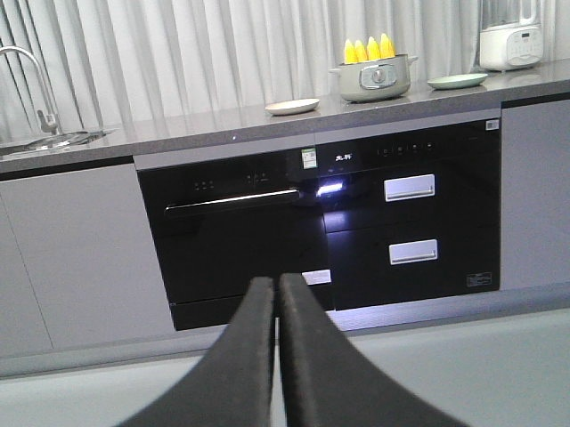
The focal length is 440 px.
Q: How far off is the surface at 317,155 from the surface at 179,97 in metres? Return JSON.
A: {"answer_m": 0.87}
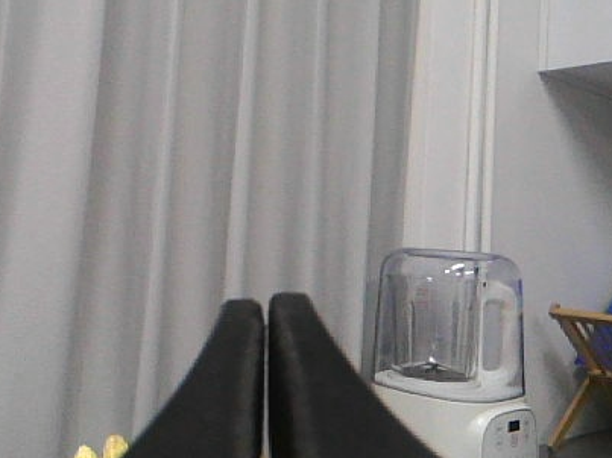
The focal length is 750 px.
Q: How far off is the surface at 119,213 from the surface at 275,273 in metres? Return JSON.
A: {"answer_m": 0.26}
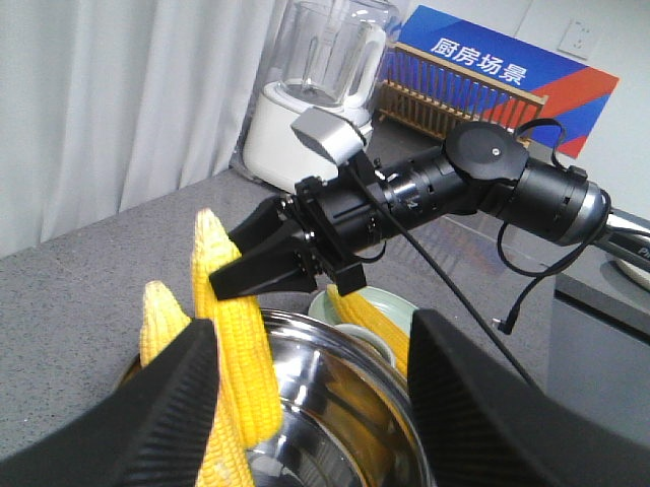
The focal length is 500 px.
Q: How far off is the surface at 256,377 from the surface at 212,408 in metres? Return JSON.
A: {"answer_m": 0.26}
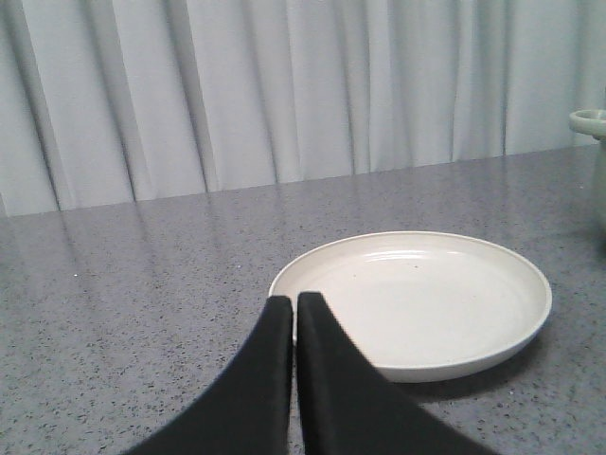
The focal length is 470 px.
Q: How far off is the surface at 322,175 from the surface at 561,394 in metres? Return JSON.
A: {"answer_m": 0.55}
